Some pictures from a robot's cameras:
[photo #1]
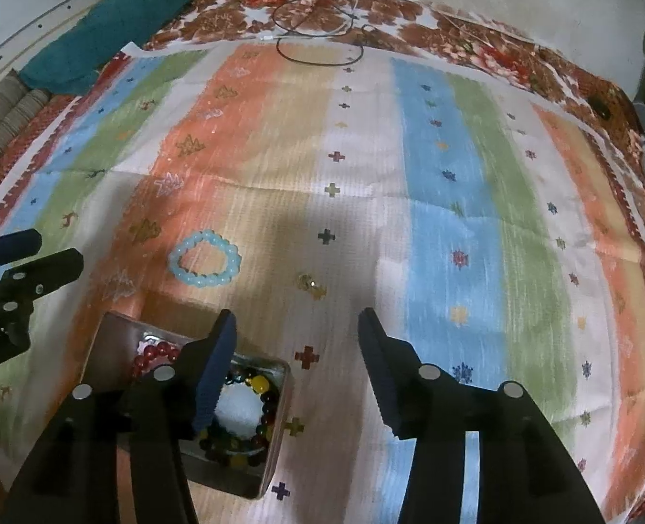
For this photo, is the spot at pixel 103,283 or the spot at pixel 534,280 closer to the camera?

spot at pixel 103,283

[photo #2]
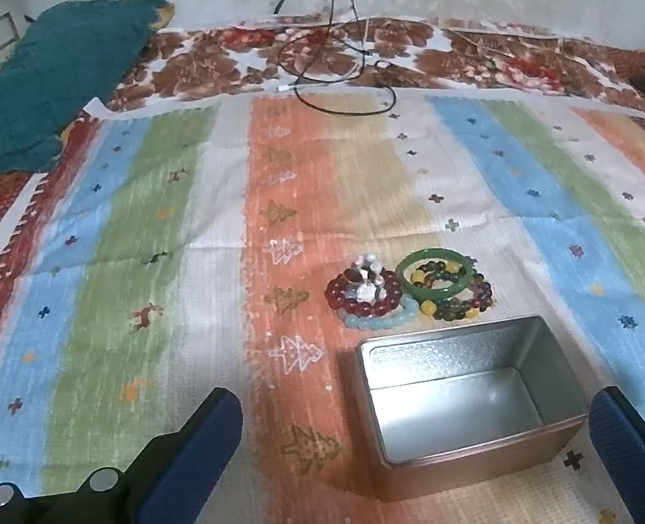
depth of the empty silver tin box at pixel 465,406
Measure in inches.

11.6

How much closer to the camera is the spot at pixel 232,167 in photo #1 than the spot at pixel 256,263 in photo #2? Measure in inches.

4.1

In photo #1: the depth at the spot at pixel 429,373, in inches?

3.1

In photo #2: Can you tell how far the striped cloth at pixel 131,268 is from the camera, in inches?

16.6

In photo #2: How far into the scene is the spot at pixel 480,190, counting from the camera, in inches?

20.3

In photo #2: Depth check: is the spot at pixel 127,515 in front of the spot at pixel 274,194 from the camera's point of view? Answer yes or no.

Yes

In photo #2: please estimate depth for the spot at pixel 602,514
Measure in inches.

8.3

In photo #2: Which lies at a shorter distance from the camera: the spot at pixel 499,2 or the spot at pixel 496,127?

spot at pixel 496,127

